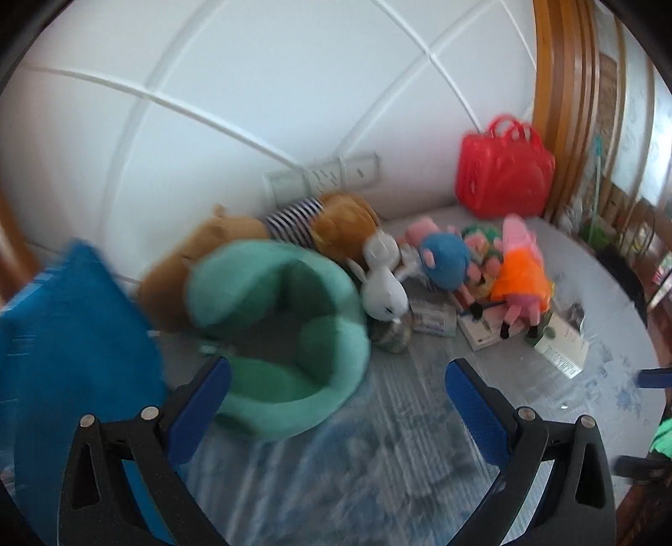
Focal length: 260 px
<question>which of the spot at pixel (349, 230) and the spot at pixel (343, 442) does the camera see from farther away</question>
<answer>spot at pixel (349, 230)</answer>
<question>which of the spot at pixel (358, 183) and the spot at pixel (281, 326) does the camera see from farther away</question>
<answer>spot at pixel (358, 183)</answer>
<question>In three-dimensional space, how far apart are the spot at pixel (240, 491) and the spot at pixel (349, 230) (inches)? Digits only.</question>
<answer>16.1</answer>
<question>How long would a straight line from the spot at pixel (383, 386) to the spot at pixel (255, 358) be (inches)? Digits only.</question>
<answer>7.4</answer>
